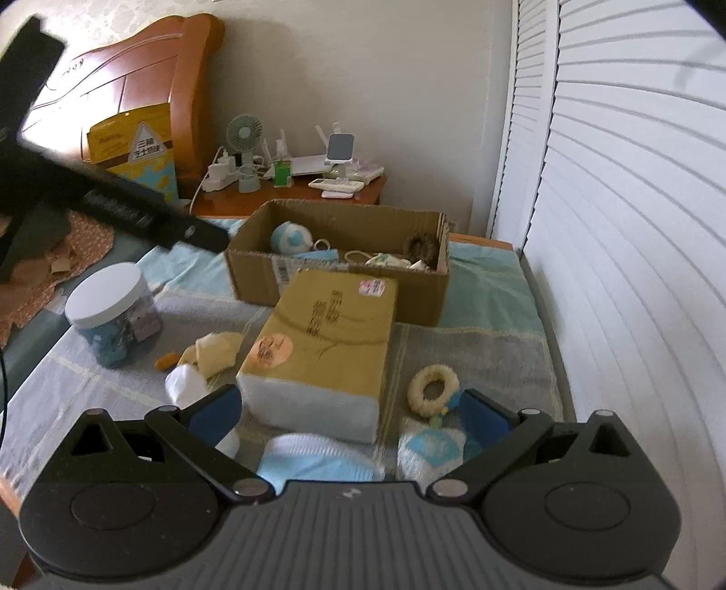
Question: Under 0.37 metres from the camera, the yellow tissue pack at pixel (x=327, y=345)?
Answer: Yes

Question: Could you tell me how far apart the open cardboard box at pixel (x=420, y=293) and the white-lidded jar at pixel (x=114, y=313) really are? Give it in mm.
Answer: 290 millimetres

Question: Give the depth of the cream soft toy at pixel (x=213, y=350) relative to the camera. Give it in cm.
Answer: 27.2 centimetres

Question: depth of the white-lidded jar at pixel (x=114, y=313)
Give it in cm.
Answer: 25.9 centimetres

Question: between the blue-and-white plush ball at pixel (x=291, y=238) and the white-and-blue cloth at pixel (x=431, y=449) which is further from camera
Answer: The blue-and-white plush ball

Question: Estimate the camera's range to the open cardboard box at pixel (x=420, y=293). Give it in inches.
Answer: 12.1 inches

